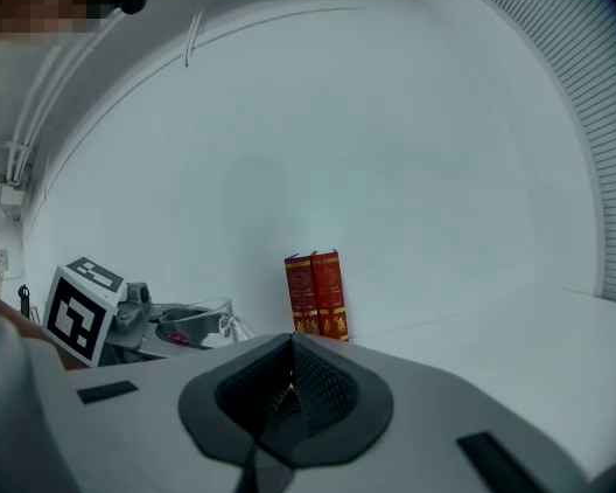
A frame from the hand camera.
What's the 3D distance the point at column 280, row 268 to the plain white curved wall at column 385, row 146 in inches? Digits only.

18.3

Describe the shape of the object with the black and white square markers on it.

It is shaped like a cube, with flat square faces.

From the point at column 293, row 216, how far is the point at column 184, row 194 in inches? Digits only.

15.4

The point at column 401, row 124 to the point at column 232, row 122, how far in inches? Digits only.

21.3

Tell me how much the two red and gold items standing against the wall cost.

I can't tell their price from the photo.

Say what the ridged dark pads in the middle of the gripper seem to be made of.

They look like they're made of black rubber or a similar flexible plastic.

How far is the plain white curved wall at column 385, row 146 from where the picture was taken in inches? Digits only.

17.9

